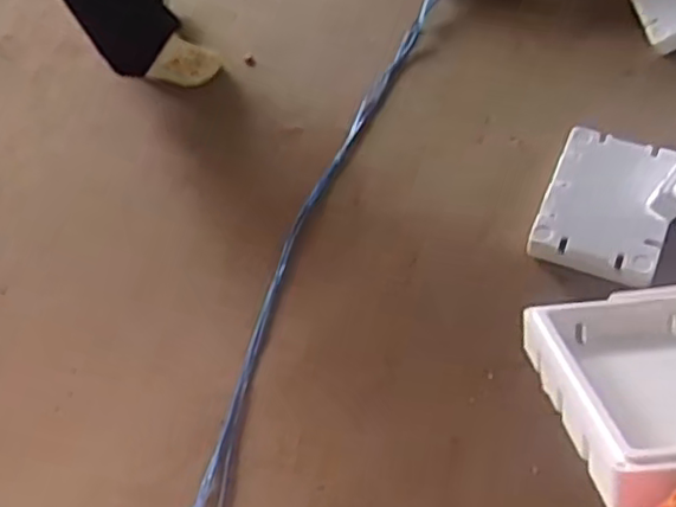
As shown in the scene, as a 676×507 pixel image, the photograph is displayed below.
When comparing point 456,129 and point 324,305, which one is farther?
point 456,129

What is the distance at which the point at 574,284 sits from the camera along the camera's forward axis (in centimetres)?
159.4

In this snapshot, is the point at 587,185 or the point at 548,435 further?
the point at 587,185

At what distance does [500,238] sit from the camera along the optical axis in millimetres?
1673

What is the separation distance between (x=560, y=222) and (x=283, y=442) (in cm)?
70.9

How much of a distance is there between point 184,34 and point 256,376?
3.120 ft

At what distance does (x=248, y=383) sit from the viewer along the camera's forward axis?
5.004 ft

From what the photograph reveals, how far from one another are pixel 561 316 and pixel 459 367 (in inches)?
20.84

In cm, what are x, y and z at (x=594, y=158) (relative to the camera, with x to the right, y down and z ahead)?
(55.4, -20.5, 165.6)

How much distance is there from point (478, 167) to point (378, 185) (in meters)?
0.249

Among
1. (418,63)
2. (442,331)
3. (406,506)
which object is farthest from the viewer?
(418,63)

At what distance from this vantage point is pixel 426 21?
200.3cm

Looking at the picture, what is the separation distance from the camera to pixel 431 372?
1.473 meters

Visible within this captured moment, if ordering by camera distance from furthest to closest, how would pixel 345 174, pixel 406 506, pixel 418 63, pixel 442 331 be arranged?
pixel 418 63
pixel 345 174
pixel 442 331
pixel 406 506

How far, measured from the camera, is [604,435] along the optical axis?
705 mm

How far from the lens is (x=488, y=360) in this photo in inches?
58.80

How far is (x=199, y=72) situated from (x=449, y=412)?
3.718ft

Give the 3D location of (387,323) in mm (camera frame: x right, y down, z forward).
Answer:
(98, 138, 1523)

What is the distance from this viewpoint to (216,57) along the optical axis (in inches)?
80.22

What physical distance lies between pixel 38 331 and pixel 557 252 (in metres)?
1.154

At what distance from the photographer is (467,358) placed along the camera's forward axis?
4.869 feet

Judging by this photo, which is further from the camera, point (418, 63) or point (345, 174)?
point (418, 63)

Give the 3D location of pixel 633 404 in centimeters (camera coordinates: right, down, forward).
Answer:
(33.1, 16.9, 85.8)
